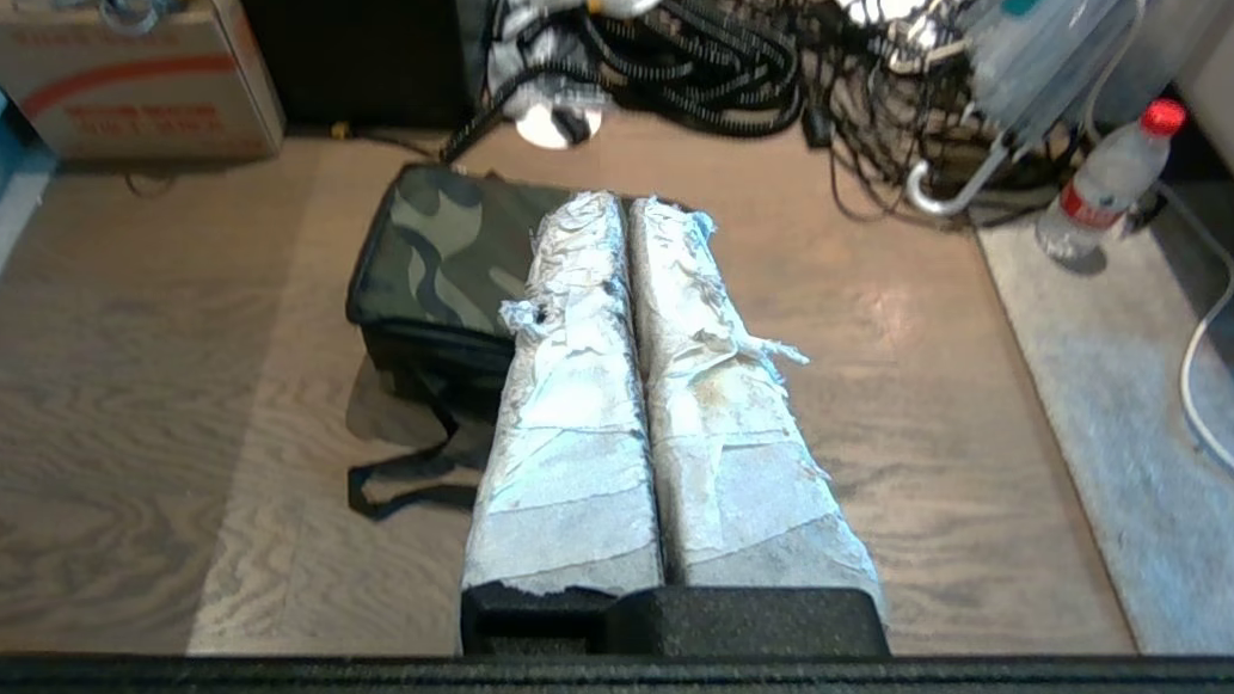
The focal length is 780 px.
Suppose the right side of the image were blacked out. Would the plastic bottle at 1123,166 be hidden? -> yes
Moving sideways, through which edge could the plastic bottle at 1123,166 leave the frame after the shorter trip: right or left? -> right
